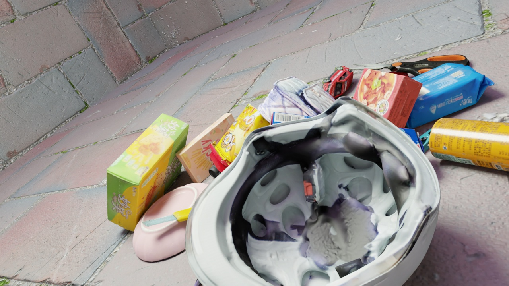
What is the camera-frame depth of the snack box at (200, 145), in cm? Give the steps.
Edges: (181, 163), (234, 119)
Actual size across the view ≈ 15.5 cm
Size in pixels = √((234 − 181)² + (163 − 119)²) = 69 px
Focal length ≈ 360 px
Depth = focal length × actual size / size in pixels = 360 × 15.5 / 69 = 80.9 cm
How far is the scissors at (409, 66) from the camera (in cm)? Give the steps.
Edges: (350, 69), (466, 57)
Actual size across the view ≈ 24.0 cm
Size in pixels = √((466 − 350)² + (69 − 57)²) = 117 px
Depth = focal length × actual size / size in pixels = 360 × 24.0 / 117 = 73.8 cm
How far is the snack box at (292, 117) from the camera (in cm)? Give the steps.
Edges: (272, 113), (421, 140)
Actual size across the view ≈ 21.1 cm
Size in pixels = √((421 − 272)² + (140 − 113)²) = 151 px
Depth = focal length × actual size / size in pixels = 360 × 21.1 / 151 = 50.3 cm
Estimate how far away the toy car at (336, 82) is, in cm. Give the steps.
Edges: (350, 69), (328, 92)
Actual size across the view ≈ 7.5 cm
Size in pixels = √((350 − 328)² + (92 − 69)²) = 32 px
Depth = focal length × actual size / size in pixels = 360 × 7.5 / 32 = 84.4 cm
